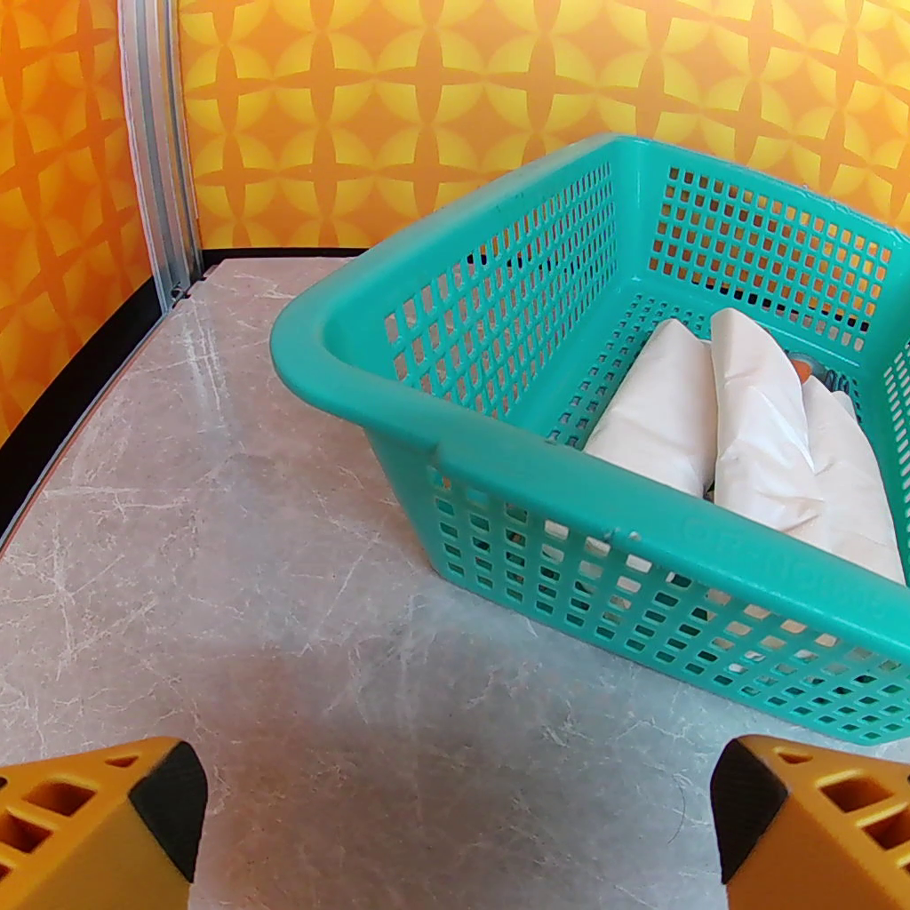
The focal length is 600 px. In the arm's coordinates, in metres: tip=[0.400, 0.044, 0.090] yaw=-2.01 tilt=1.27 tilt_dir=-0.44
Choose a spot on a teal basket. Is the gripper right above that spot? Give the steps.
Teal basket: pixel (546, 481)
Going straight down, the gripper lands at: (414, 838)
Gap right in the image ≈ 0.025 m
Gap up in the image ≈ 0.043 m
Image right, in the arm's axes = (cos(yaw), sin(yaw)) = (cos(-2.01), sin(-2.01)) = (-0.425, -0.905)
Image up, in the arm's axes = (-sin(yaw), cos(yaw)) = (0.905, -0.425)
Move = gap right * image right + gap up * image up = 0.025 * (-0.425, -0.905) + 0.043 * (0.905, -0.425) = (0.028, -0.041) m
Goal = tip + move = (0.400, 0.044) + (0.028, -0.041) = (0.428, 0.003) m
Distance to move = sqrt(0.028^2 + (-0.041)^2) = 0.050 m
Lined up (within 0.02 m)? 0.050 >= 0.02, so no
